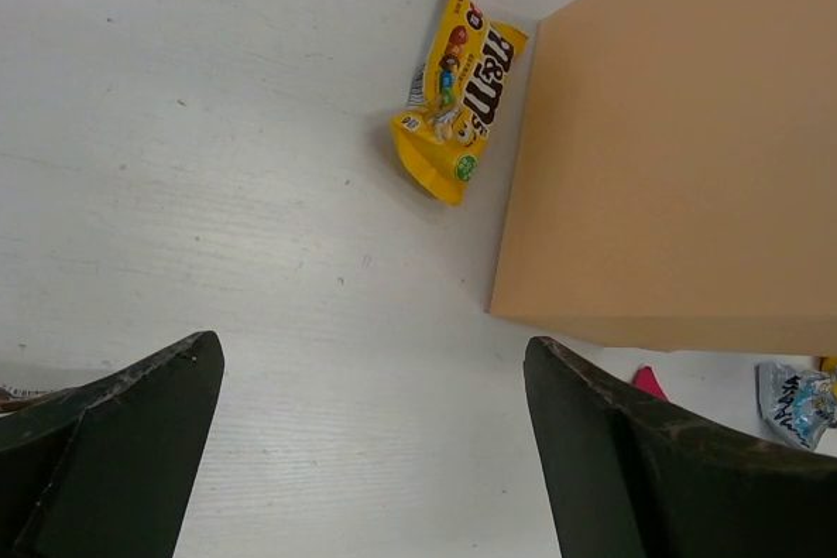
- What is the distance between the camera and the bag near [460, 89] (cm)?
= 32.0
